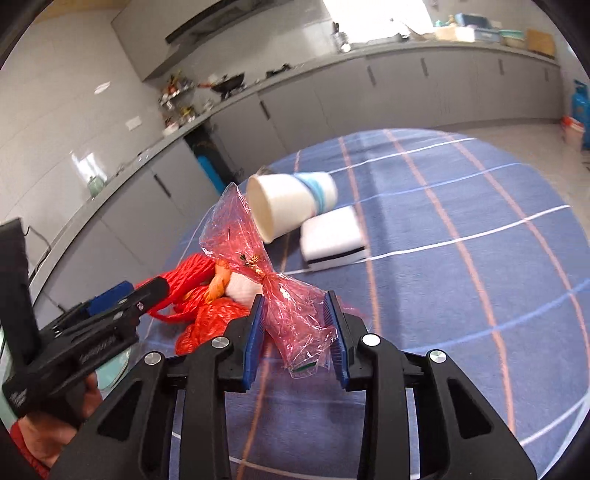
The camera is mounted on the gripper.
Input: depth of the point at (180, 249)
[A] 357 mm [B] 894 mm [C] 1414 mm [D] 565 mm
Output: [A] 357 mm
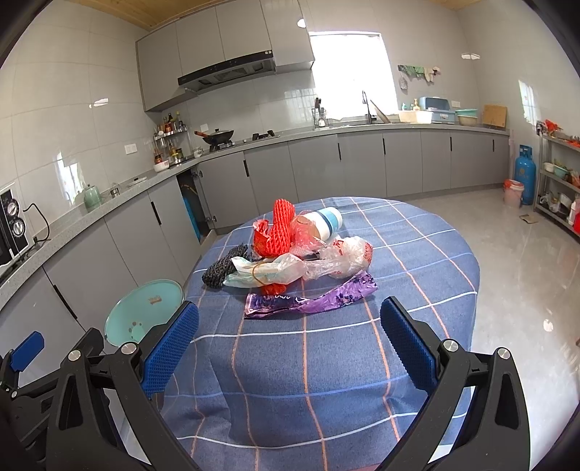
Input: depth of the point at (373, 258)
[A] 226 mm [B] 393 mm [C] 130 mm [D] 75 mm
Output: [B] 393 mm
